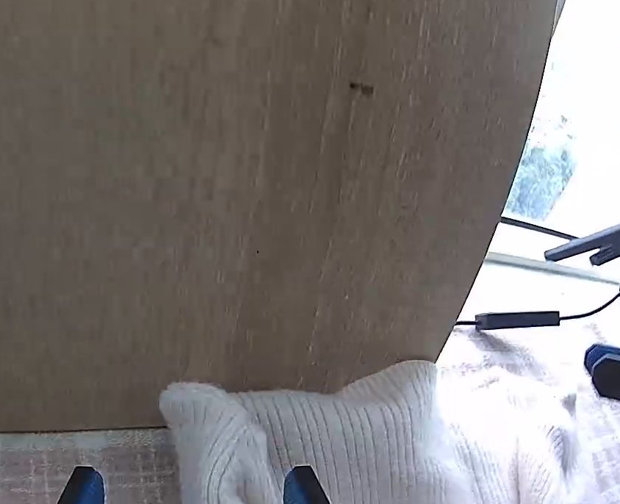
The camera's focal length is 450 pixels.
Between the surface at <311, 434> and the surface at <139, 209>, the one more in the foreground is the surface at <139, 209>.
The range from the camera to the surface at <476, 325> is 28.2 centimeters.
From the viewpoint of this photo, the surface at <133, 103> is 11.8 centimeters away.
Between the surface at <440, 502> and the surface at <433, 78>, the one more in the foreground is the surface at <433, 78>.
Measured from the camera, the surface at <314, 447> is 17.2 centimeters away.
